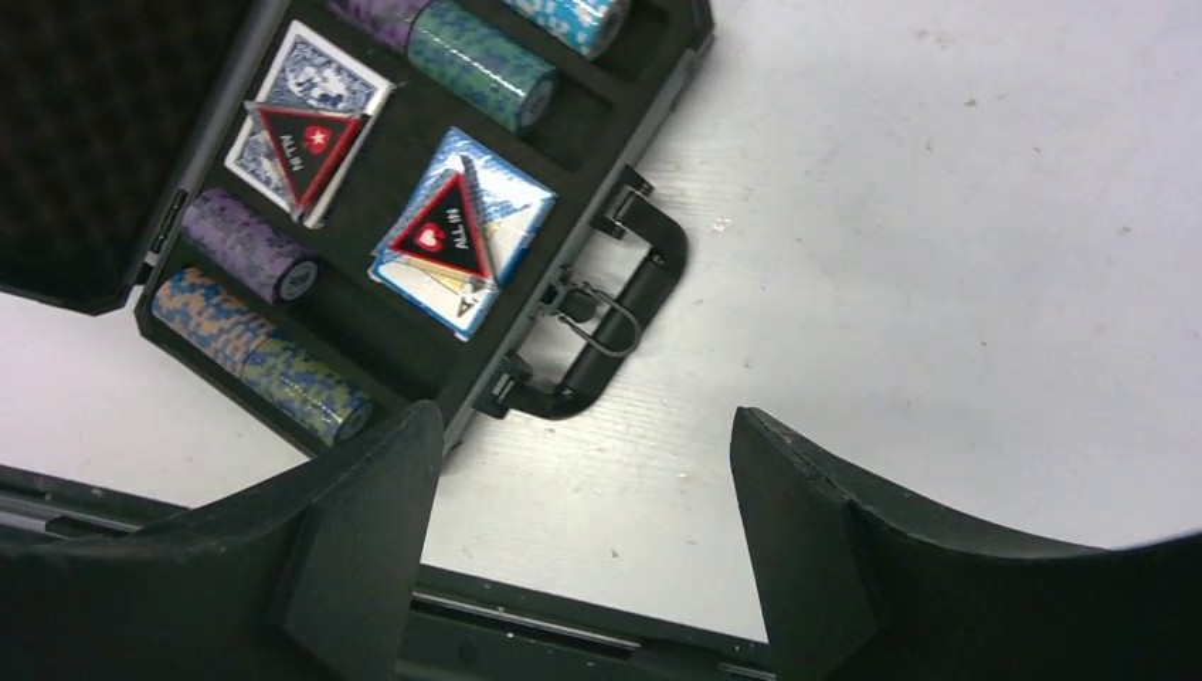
1. What's the depth of the red-black triangle at (440,240) in this frame (inches)? Leave out the unit.
12.5
2. I need the width of the purple chip roll at (236,237). (Unit: inches) Leave out the unit.
1.4
3. Find the depth of the handle. (Unit: inches) Leave out the unit.
14.4
